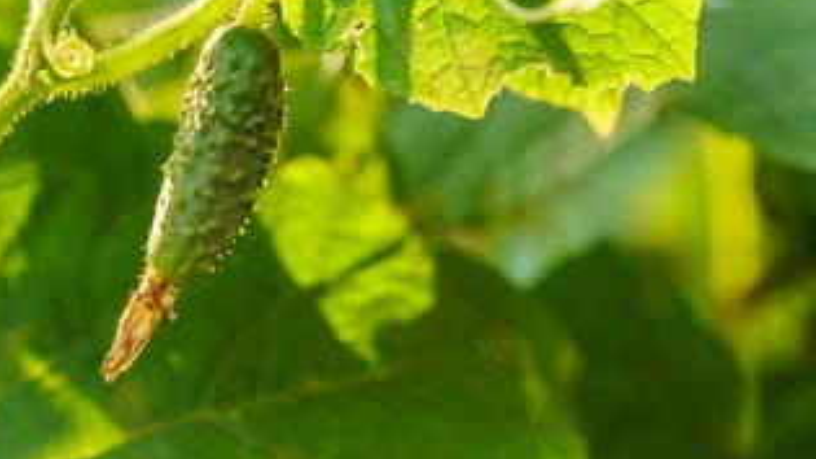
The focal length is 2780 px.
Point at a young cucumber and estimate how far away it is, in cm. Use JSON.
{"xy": [205, 177], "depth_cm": 47.0}
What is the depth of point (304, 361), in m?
0.591
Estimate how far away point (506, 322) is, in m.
0.606
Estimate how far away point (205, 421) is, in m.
0.580
